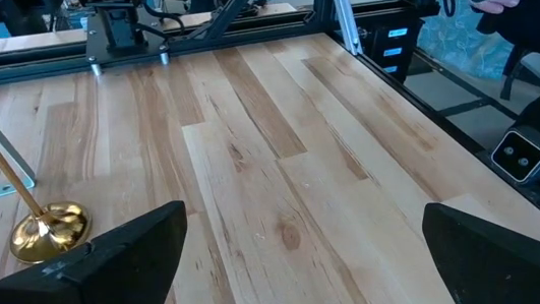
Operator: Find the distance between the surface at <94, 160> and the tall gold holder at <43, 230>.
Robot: My estimate is 10.9 cm.
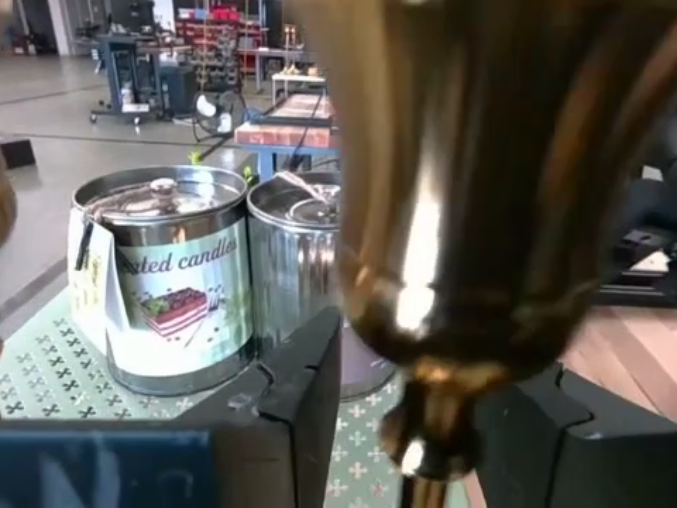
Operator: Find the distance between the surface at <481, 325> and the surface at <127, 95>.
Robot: My estimate is 535.1 cm.
